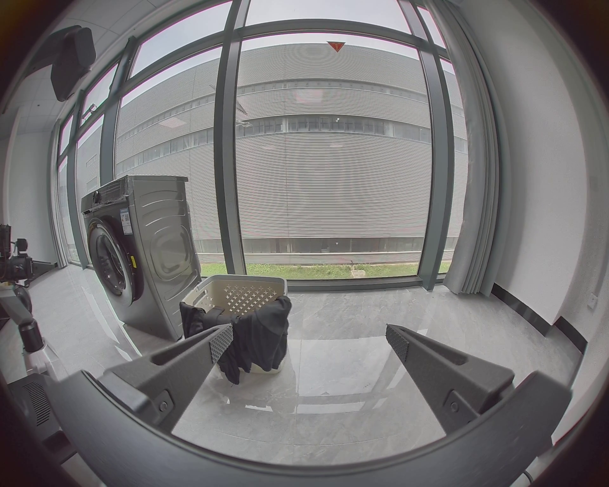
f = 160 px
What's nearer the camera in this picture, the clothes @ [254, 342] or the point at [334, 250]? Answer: The clothes @ [254, 342]
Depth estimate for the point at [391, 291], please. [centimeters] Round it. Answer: Roughly 114 centimeters
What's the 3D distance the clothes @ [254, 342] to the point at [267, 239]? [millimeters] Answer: Roughly 810 millimeters
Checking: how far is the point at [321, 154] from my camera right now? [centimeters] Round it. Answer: Roughly 98 centimeters
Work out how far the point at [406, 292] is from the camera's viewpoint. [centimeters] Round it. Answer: Roughly 110 centimeters
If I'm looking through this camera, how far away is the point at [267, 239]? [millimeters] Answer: Roughly 1165 millimeters
